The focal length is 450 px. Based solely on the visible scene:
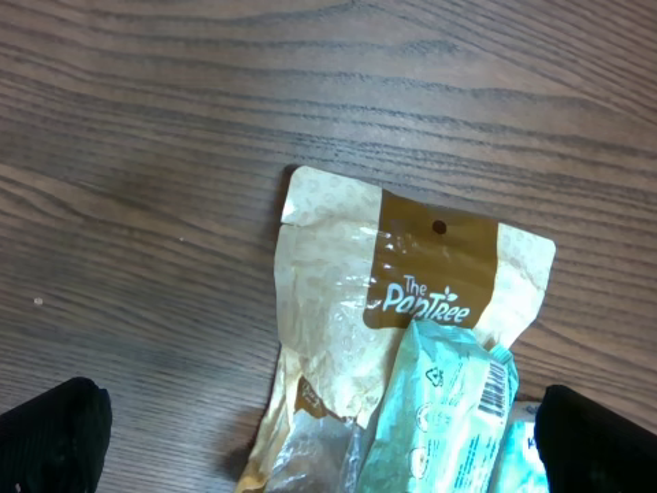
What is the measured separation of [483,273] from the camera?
22.0cm

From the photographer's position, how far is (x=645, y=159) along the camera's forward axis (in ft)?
0.81

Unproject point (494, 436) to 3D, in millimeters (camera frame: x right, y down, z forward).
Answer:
(80, 91, 214)

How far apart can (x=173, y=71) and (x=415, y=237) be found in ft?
0.44

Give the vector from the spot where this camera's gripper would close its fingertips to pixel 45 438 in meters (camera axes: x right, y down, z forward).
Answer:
(-0.047, 0.000, -0.019)

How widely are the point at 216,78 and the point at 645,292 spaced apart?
0.27 m

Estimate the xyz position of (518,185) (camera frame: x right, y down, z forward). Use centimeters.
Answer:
(10.1, -3.3, 23.9)

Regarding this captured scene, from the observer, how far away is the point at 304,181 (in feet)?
0.66

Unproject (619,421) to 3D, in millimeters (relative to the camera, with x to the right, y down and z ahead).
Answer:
(49, 30, 76)

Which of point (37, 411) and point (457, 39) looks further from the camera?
point (457, 39)

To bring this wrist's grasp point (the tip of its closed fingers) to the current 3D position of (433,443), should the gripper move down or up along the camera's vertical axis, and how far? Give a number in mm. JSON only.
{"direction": "down", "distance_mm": 54}

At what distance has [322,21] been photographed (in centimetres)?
20.7

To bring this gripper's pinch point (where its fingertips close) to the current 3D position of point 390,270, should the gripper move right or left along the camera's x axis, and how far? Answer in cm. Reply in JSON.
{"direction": "right", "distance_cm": 3.1}

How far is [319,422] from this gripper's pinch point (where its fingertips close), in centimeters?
13.8

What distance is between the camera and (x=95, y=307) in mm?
218

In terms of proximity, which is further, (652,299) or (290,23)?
(652,299)

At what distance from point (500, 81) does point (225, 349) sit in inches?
7.77

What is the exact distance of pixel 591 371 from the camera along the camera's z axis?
10.68 inches

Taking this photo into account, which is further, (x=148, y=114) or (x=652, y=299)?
(x=652, y=299)

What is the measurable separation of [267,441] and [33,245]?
0.504ft

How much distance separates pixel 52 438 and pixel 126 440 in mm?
181

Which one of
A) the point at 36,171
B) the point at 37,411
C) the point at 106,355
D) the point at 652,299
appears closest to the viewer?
the point at 37,411

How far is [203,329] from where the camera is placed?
22.9 cm

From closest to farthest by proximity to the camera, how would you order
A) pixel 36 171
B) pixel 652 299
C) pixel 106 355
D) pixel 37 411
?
pixel 37 411, pixel 36 171, pixel 106 355, pixel 652 299

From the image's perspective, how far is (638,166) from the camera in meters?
0.25

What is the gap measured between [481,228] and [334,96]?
3.92 inches

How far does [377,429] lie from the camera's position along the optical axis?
0.20m
